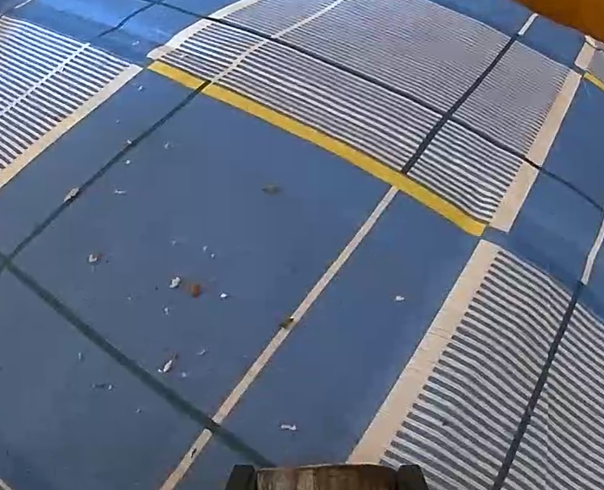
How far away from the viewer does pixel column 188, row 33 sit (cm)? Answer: Roughly 23.6 centimeters from the viewpoint.
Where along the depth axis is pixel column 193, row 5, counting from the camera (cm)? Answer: Its depth is about 25.4 centimeters.
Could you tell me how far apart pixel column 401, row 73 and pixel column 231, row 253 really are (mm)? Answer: Somewhere around 127 millimeters.
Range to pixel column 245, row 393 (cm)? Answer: 13.4 centimeters.
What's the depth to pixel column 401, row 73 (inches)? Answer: Depth: 8.8 inches.
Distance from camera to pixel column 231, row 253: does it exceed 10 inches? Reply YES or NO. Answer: NO
